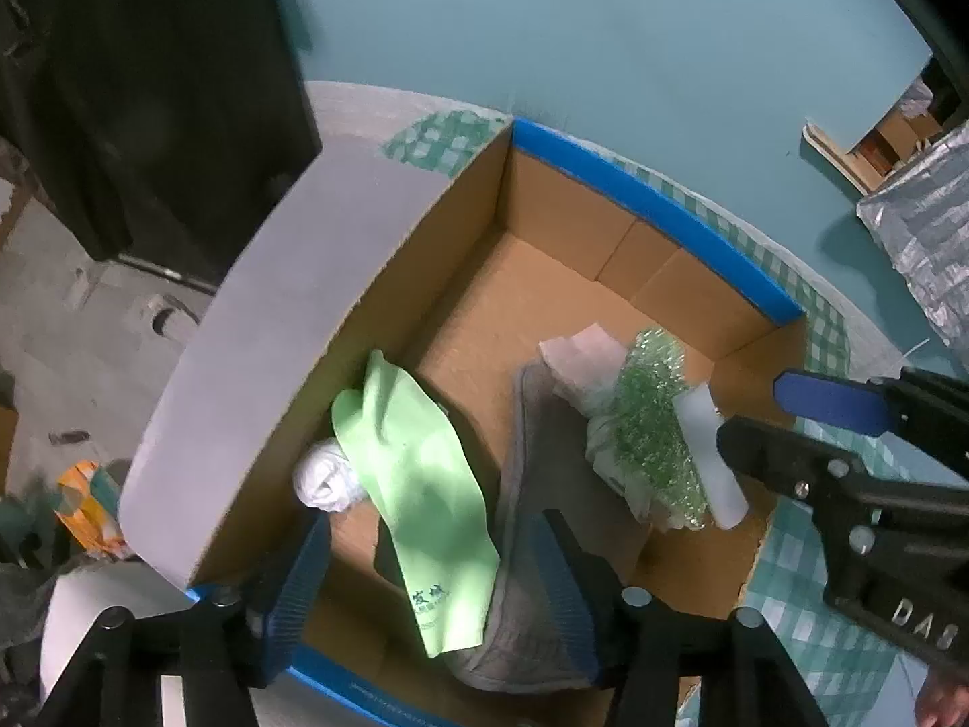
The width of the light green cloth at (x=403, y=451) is 5.1 cm.
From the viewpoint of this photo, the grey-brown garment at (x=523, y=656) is 18.3 cm away.
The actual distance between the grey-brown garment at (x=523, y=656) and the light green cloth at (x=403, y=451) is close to 12.7 cm.
